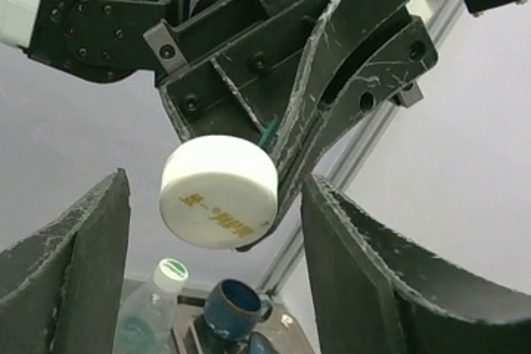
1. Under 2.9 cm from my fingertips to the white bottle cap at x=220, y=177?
yes
